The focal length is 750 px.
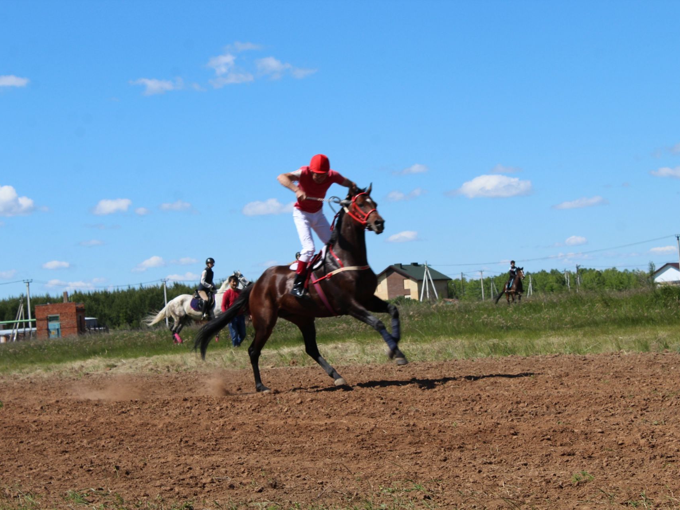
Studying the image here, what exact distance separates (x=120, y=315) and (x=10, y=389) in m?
53.6

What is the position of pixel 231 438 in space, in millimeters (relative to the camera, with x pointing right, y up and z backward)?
(-1046, -1760, -7200)

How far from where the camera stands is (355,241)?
9.50 m

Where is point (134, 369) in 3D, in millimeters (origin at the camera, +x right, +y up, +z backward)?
(-4465, -2497, -16249)

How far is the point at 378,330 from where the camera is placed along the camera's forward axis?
29.4 feet

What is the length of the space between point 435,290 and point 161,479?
46.0m

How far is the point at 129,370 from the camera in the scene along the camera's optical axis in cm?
1628

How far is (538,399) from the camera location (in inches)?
308

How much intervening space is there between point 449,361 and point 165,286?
28513 mm

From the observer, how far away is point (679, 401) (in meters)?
7.38

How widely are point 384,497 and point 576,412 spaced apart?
2.95 m

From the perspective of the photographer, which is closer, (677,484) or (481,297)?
(677,484)

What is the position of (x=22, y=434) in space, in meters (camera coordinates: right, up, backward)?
(-3.42, -1.93, -8.05)

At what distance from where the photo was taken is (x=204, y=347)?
11282 mm

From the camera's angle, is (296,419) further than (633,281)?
No

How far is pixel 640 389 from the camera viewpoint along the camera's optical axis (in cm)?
816

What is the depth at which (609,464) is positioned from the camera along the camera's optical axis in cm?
548

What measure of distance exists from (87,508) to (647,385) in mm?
6083

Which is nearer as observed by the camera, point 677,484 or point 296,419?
point 677,484

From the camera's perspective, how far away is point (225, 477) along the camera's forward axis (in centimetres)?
573

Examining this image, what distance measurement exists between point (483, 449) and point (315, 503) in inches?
69.6

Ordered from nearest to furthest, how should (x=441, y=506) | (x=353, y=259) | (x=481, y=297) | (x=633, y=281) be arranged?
1. (x=441, y=506)
2. (x=353, y=259)
3. (x=633, y=281)
4. (x=481, y=297)

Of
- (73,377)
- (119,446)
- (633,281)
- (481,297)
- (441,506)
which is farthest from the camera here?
(481,297)
